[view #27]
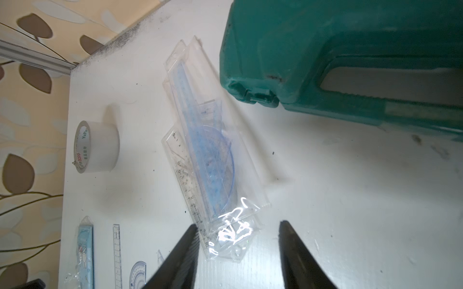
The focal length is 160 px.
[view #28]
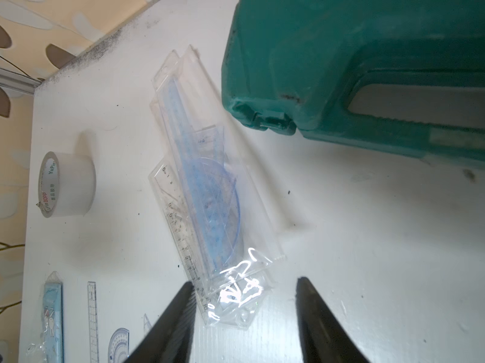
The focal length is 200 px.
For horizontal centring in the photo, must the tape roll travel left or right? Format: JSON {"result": "right"}
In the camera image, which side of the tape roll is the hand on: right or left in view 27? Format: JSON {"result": "right"}
